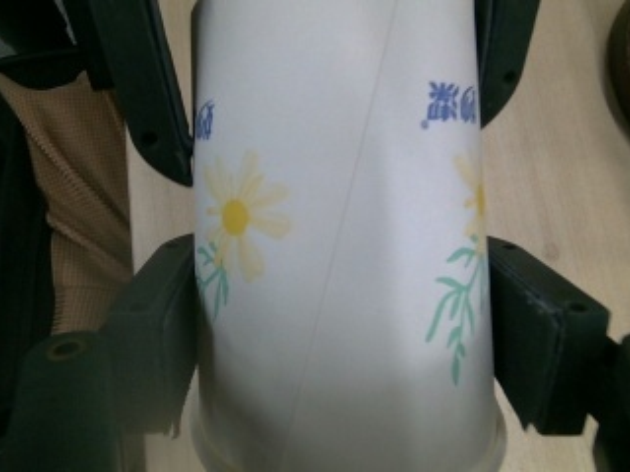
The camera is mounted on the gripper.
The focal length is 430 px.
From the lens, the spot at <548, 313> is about 0.06 metres away.
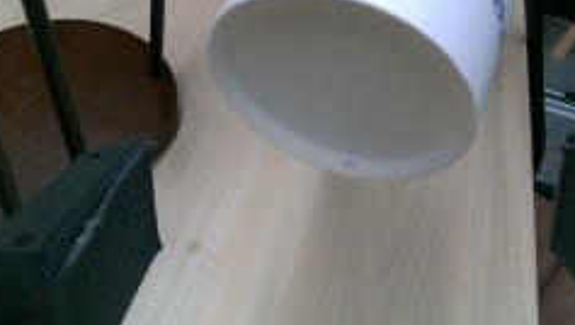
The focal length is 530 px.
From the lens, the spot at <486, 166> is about 0.28 metres away.
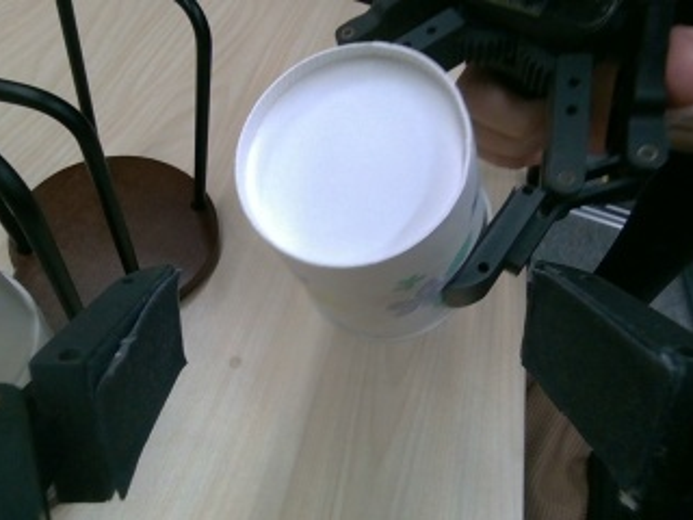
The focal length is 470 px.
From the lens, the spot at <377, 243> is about 0.10 metres away.
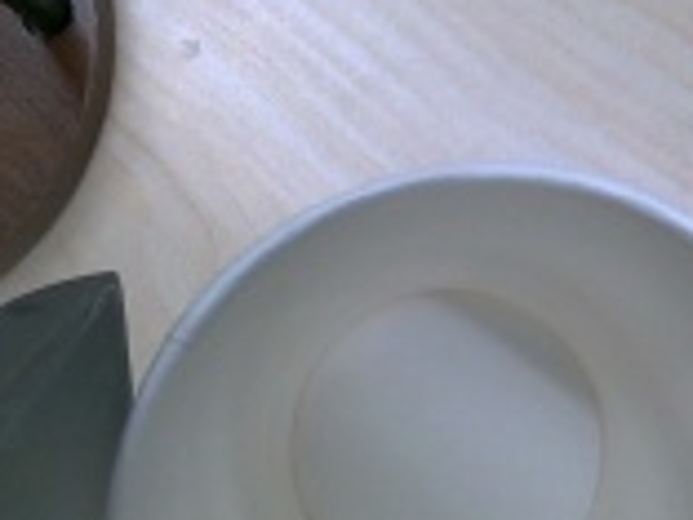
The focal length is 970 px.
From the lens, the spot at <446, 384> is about 0.16 metres away.
